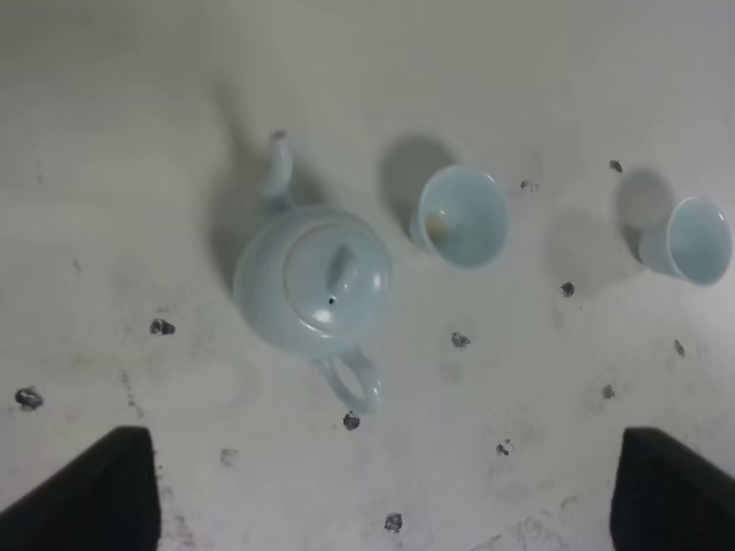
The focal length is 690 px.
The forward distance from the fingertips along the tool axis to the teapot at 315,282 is 6.5 inches.
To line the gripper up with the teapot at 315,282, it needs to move 1.1 inches left.
